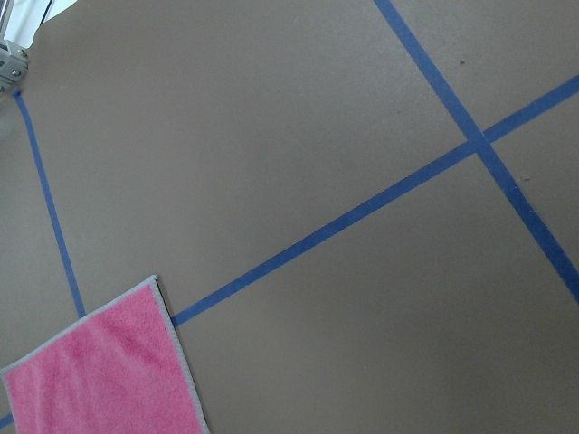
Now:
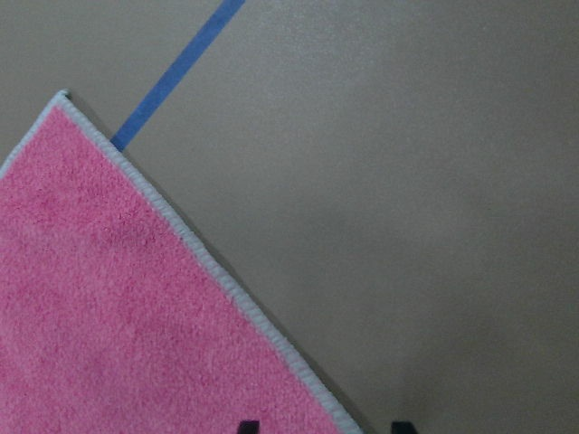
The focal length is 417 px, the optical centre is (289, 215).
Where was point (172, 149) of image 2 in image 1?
[202, 341]
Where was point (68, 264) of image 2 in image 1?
[135, 377]
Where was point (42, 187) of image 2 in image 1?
[131, 325]
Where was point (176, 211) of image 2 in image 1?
[195, 377]
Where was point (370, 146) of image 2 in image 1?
[295, 396]
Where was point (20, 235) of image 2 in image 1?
[114, 348]
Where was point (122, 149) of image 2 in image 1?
[176, 326]
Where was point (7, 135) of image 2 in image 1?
[119, 281]
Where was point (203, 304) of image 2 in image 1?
out of view
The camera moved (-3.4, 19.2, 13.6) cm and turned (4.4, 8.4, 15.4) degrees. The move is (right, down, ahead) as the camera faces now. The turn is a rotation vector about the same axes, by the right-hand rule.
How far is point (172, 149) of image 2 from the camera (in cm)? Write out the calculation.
Same point in image 1: (202, 341)
Lens distortion: small
Corrected for the turn = (202, 341) rotated by (-4.4, -8.4, -15.4) degrees = (177, 411)
Disparity in y = 411 − 149 = 262 px
Pixels from centre = 411 − 215 = 196 px
Depth = (focal length × move down − pixels from centre × move ahead) ÷ disparity = (417 × 19.2 − 196 × 13.6) ÷ 262 = (8006.4 − 2665.6) ÷ 262 = 5340.8 ÷ 262 = 20.4 cm
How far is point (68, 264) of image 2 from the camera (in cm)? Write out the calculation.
Same point in image 1: (135, 377)
Lens distortion: small
Corrected for the turn = (135, 377) rotated by (-4.4, -8.4, -15.4) degrees = (114, 474)
Disparity in y = 474 − 264 = 210 px
Pixels from centre = 474 − 215 = 259 px
Depth = (focal length × move down − pixels from centre × move ahead) ÷ disparity = (417 × 19.2 − 259 × 13.6) ÷ 210 = (8006.4 − 3522.4) ÷ 210 = 4484 ÷ 210 = 21.4 cm
